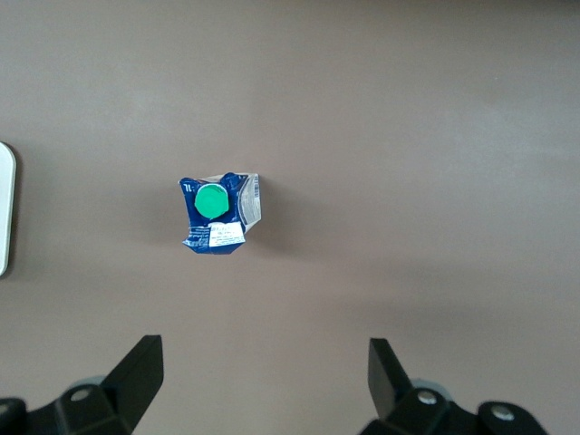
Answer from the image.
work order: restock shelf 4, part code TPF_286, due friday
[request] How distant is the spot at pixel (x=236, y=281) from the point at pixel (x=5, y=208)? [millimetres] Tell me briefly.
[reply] Roughly 367 millimeters in a straight line.
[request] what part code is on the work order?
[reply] the part code is TPF_286.
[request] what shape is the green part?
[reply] roughly round
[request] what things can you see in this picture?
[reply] there's a small blue and white carton with a green cap, part of a white object at the left edge, and two black gripper fingers.
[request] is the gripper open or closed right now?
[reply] it's open, with its two fingers well apart.
